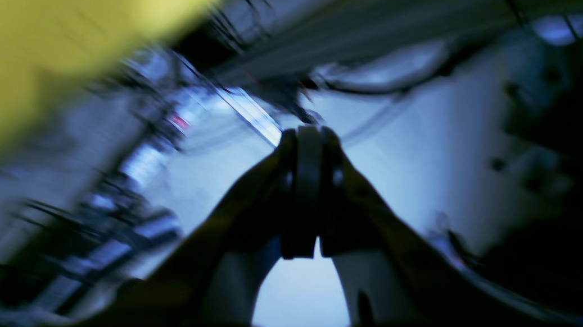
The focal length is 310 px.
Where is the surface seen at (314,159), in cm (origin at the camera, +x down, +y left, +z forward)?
(-0.1, -0.8, 10.0)

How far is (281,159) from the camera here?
0.102 metres

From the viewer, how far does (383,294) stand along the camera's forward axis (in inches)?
2.62

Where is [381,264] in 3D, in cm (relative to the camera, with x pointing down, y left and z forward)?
(2.3, -2.0, 6.7)

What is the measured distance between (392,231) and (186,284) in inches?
1.81

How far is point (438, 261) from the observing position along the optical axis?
0.063 meters

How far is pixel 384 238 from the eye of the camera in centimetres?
6.9

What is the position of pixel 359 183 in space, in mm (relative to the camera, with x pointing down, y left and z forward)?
(6, -21, 93)

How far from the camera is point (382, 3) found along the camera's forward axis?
0.232m

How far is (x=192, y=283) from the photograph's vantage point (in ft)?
0.190

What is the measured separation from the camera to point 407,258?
6.3cm

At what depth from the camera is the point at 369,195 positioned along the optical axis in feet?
0.286

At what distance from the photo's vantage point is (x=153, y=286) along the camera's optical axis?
0.058m
